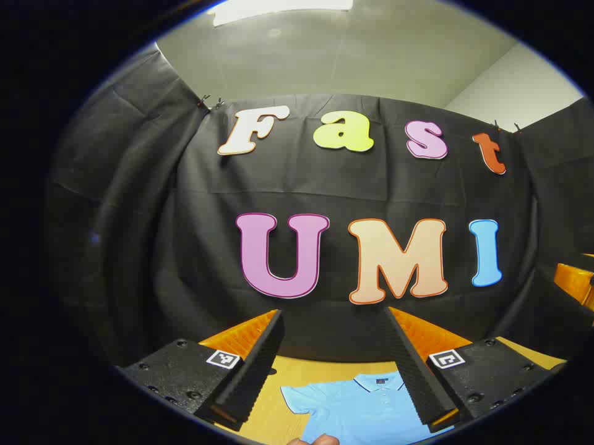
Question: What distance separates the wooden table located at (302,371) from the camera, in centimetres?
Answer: About 49.4 cm.

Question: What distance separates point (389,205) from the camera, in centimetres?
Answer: About 58.8 cm.

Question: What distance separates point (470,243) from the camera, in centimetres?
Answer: About 47.7 cm.

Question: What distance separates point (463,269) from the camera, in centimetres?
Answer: About 46.1 cm.

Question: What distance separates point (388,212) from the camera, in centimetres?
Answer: About 57.9 cm.

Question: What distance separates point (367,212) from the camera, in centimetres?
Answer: About 59.0 cm.

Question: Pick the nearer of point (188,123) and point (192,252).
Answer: Point (192,252).

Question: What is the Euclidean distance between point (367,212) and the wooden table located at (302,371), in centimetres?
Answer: About 66.1 cm.

